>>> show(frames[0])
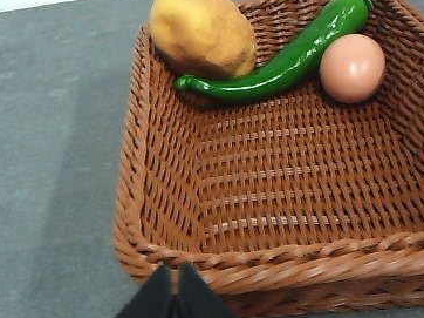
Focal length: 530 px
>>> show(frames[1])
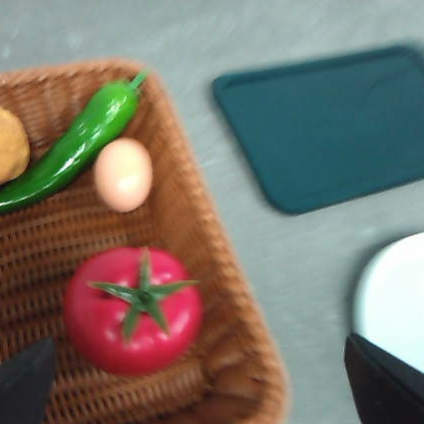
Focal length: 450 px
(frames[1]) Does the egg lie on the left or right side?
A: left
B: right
A
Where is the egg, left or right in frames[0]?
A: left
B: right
B
